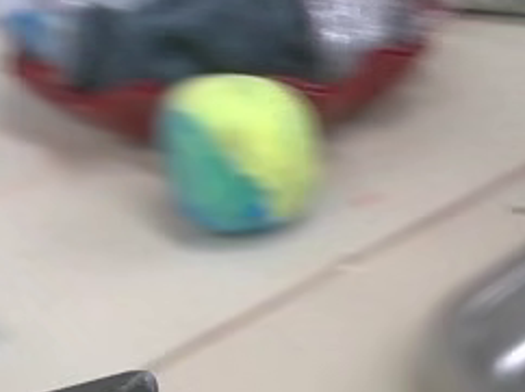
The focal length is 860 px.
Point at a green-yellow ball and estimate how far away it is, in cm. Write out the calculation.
Position in the image: (237, 150)
Edge pixels: (234, 76), (245, 231)
Span in the image = sqrt((245 - 234)^2 + (231 - 76)^2) = 155 px
Actual span: about 6.5 cm
Depth = focal length * actual span / span in the image = 860 * 6.5 / 155 = 36.1 cm
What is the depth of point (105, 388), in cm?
9.0
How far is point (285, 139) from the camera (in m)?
0.353
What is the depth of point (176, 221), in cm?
39.1
